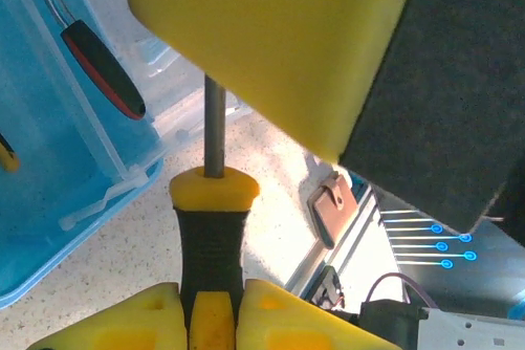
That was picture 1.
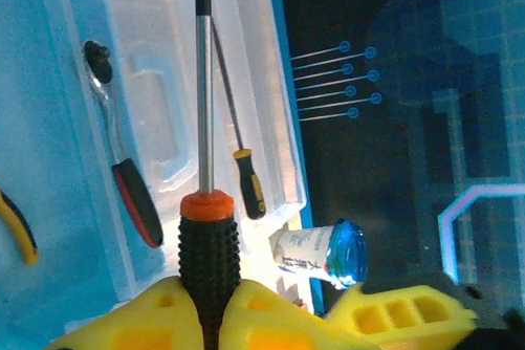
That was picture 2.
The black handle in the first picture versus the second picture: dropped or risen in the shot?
risen

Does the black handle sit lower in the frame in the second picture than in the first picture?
yes

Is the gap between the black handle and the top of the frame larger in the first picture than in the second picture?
no

